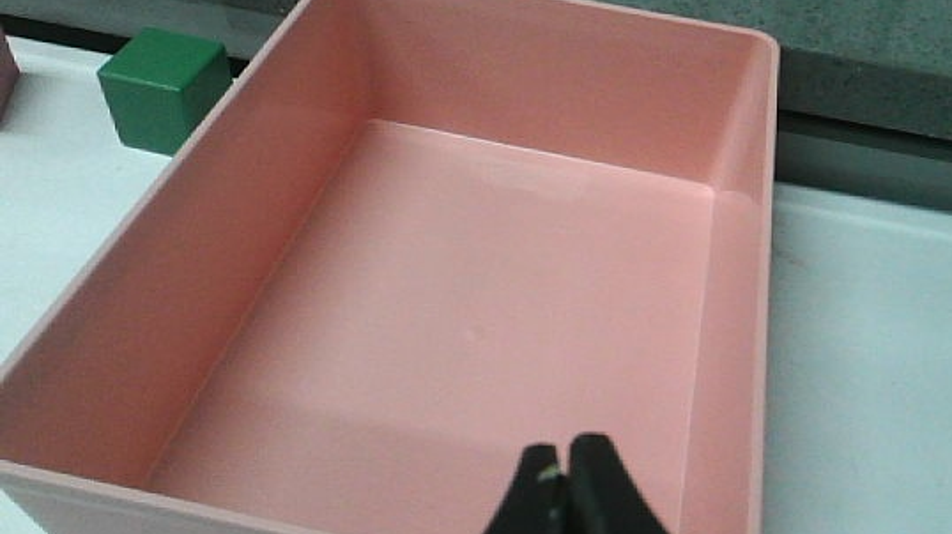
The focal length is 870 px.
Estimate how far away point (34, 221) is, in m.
0.450
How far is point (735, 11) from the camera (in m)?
0.488
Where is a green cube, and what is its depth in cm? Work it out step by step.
Pixel: (167, 78)
Endpoints: (118, 134), (197, 38)
Apparent span = sqrt((197 - 118)^2 + (134 - 38)^2) = 124 px
Physical span: about 7.0 cm
Depth = focal length * physical span / apparent span = 870 * 7.0 / 124 = 49.1 cm
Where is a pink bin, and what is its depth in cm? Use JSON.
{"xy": [462, 232], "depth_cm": 47.6}
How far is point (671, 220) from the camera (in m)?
0.502
